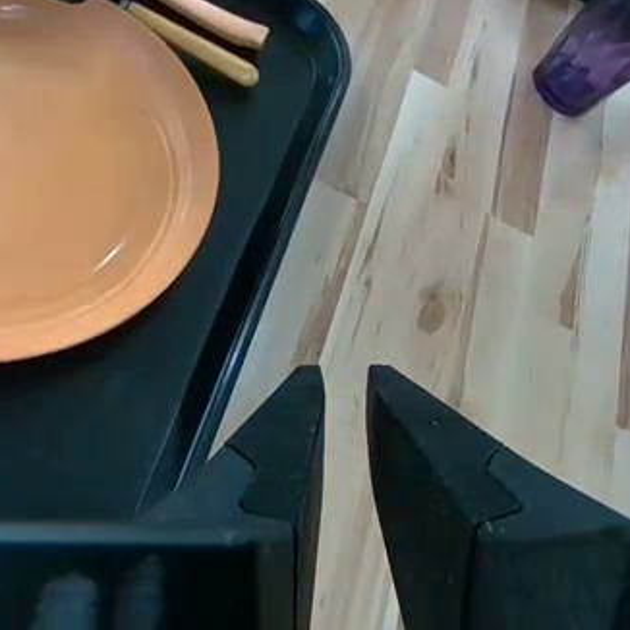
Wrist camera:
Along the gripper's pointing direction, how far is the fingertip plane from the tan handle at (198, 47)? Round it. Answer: 0.37 metres
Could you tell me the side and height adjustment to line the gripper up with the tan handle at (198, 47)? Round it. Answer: 0.08 metres to the left, then 0.06 metres up
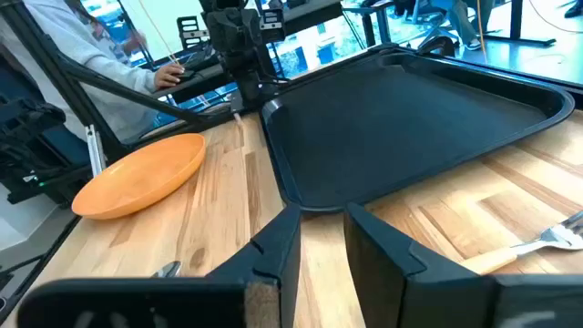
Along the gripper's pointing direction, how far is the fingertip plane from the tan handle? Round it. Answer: 0.08 metres
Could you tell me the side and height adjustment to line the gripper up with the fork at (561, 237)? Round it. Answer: 0.19 metres to the right, then 0.07 metres down
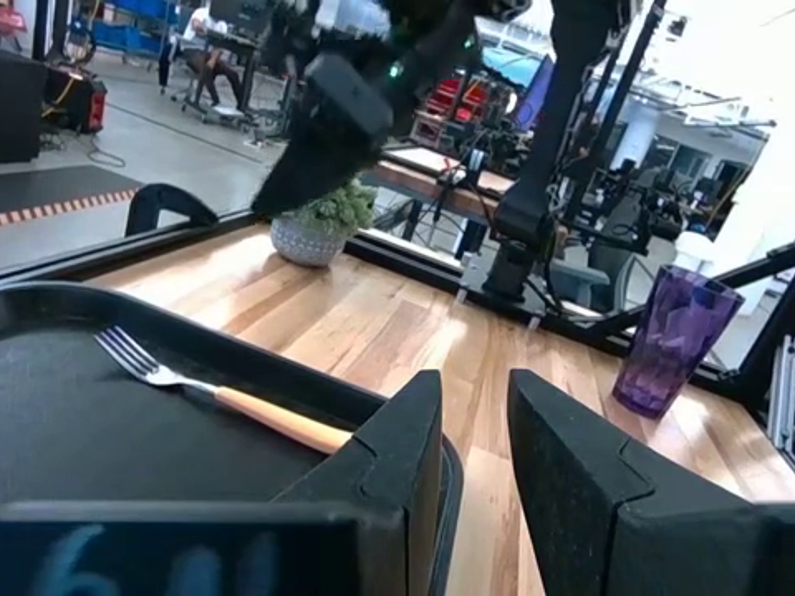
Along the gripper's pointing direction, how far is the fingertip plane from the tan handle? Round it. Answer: 0.21 metres
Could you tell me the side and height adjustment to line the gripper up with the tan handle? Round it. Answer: 0.08 metres to the left, then 0.15 metres down
